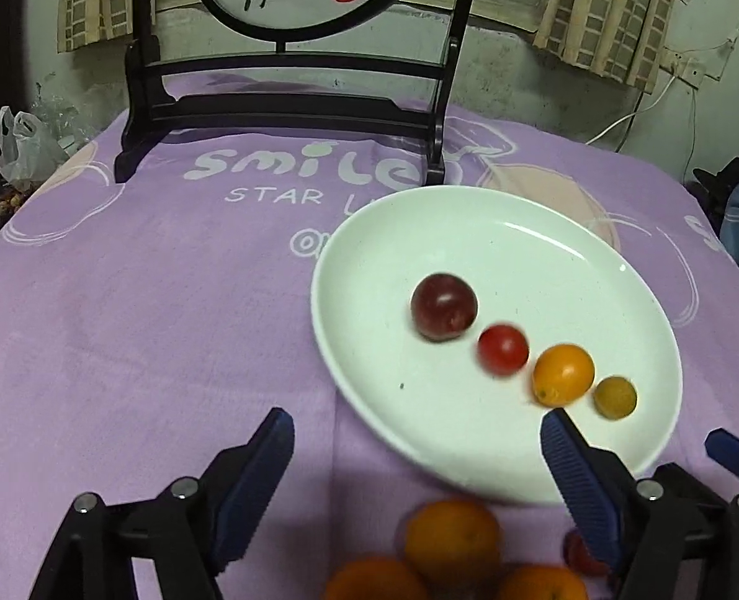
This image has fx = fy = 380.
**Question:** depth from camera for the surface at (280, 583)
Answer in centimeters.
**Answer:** 13.5 centimeters

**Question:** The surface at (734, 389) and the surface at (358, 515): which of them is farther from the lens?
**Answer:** the surface at (734, 389)

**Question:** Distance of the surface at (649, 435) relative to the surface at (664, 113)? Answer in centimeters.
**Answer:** 115.3 centimeters

